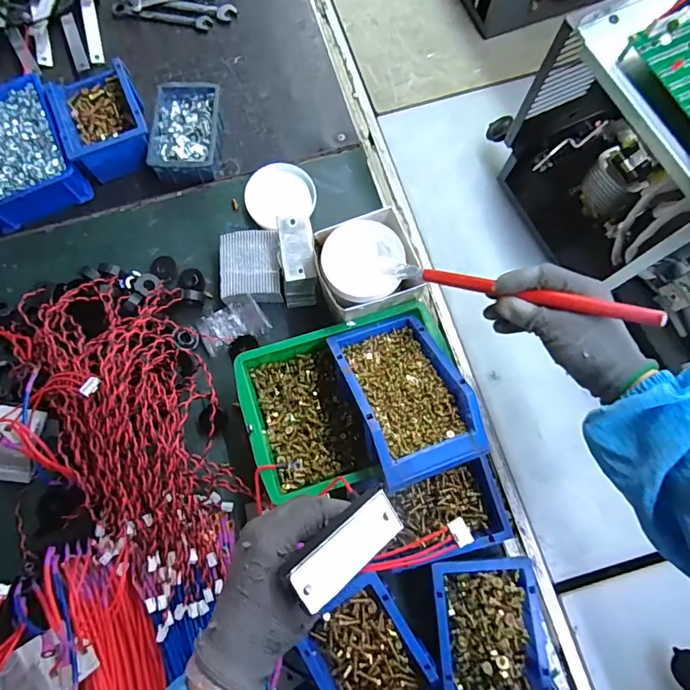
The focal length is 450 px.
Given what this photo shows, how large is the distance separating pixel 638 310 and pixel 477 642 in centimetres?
36.1

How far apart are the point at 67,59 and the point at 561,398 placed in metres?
0.915

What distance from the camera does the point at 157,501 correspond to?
493 millimetres

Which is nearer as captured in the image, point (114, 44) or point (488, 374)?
point (488, 374)

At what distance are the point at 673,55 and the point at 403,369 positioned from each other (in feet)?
1.248

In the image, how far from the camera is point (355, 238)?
53.2 centimetres

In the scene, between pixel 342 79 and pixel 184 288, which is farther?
pixel 342 79

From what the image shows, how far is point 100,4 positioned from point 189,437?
0.733m

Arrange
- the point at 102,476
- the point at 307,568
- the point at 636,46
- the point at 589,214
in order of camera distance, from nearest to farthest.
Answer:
the point at 307,568
the point at 636,46
the point at 102,476
the point at 589,214

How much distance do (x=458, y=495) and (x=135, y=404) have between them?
377 millimetres

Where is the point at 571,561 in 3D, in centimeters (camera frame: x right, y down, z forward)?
(27.4, 26.3, 56.4)

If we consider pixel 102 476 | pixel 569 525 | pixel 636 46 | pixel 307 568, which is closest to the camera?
pixel 307 568

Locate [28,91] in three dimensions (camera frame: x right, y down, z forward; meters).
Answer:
(-0.463, -0.370, 0.641)

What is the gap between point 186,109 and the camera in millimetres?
663

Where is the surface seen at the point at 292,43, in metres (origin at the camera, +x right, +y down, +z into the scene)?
(-0.086, -0.496, 0.739)

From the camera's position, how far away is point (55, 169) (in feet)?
1.985

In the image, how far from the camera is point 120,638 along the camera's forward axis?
495mm

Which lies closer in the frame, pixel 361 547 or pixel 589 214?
pixel 361 547

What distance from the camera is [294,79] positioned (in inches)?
28.52

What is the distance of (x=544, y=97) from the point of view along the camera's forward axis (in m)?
0.553

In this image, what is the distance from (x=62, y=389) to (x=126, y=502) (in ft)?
0.470

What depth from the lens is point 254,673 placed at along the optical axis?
27.6cm

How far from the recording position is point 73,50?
0.717 m
